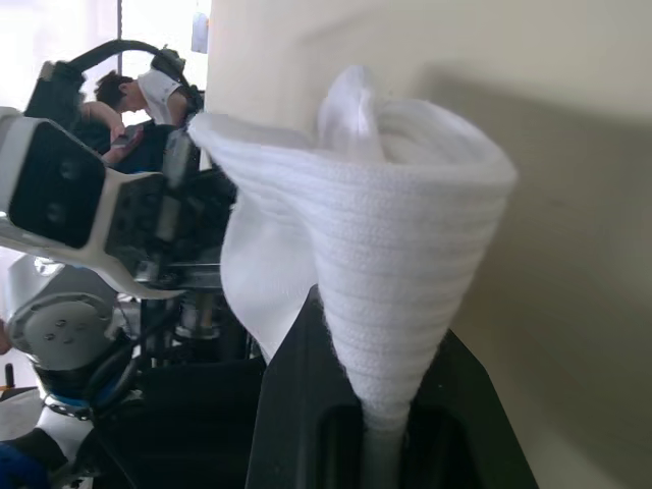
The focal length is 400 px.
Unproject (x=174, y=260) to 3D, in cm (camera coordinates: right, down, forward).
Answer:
(-7.3, 0.8, 19.1)

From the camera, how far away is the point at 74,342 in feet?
0.934

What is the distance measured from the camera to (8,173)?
0.146 metres

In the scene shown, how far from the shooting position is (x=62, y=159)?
0.517 ft

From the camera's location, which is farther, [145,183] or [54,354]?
[54,354]

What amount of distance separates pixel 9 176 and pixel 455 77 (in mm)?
160

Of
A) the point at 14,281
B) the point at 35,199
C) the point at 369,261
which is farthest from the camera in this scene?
the point at 14,281

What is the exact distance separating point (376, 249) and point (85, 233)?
0.516 feet

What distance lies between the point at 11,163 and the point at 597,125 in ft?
0.605

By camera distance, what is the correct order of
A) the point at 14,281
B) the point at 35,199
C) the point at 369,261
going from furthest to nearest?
the point at 14,281
the point at 35,199
the point at 369,261

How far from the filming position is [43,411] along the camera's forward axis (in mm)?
305

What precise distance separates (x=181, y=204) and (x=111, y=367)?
0.199 metres

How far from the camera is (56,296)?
26.2cm

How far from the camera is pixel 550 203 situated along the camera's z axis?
0.261 ft

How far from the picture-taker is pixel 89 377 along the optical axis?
302 millimetres

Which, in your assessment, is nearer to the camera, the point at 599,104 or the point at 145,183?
the point at 599,104

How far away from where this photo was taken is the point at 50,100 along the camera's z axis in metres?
0.168

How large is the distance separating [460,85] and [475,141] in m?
0.039

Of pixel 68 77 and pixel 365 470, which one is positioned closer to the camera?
pixel 365 470

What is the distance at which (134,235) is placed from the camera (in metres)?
0.181

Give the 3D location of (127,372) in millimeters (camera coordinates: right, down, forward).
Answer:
(-163, 106, 322)

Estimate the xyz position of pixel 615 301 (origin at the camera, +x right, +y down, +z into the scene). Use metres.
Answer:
(0.051, 0.010, 0.070)

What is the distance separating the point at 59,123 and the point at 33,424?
26.5cm
